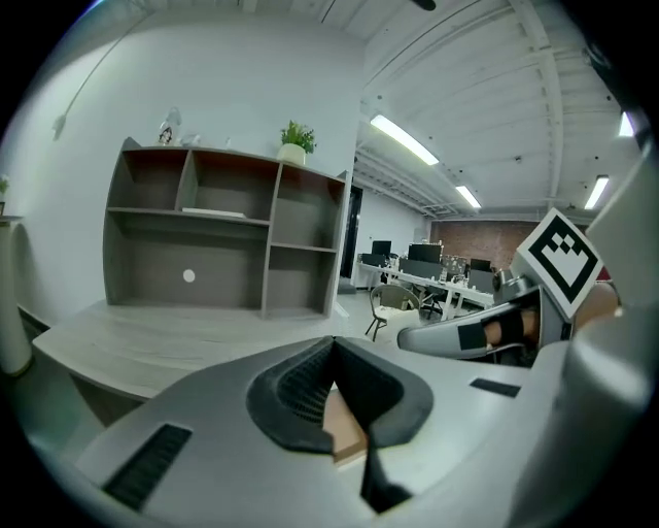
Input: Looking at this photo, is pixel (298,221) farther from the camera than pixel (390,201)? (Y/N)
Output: N
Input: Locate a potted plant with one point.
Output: (297,138)
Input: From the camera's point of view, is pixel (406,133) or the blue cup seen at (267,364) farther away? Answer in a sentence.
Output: There isn't a blue cup in this view.
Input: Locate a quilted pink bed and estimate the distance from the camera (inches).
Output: There isn't a quilted pink bed in this view.
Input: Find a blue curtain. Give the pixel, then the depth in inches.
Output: I can't answer that: there isn't a blue curtain in the photo.
